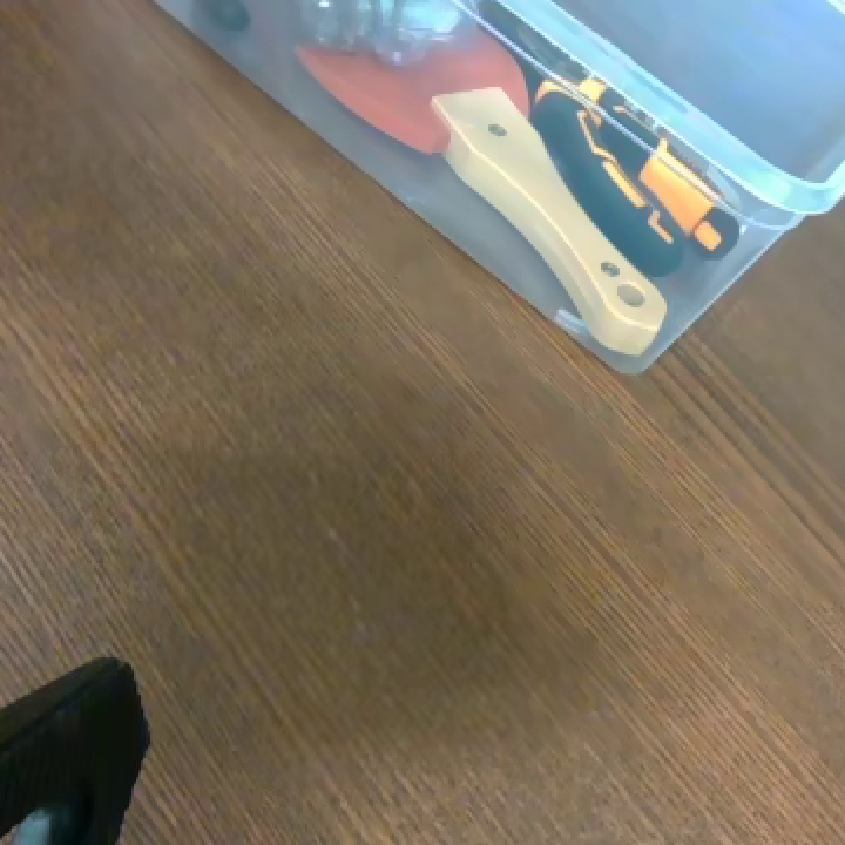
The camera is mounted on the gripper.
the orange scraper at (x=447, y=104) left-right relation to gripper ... Left
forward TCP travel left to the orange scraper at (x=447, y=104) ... 10 inches
